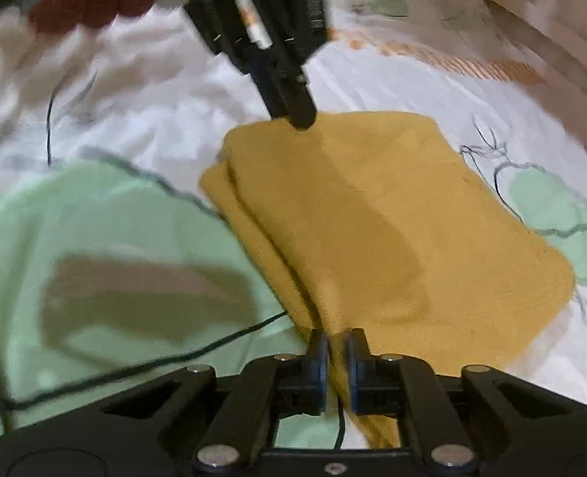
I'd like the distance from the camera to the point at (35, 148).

19.0 centimeters

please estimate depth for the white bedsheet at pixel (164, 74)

29.2 centimeters

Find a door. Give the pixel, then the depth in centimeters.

I can't answer that: there isn't a door in the photo.

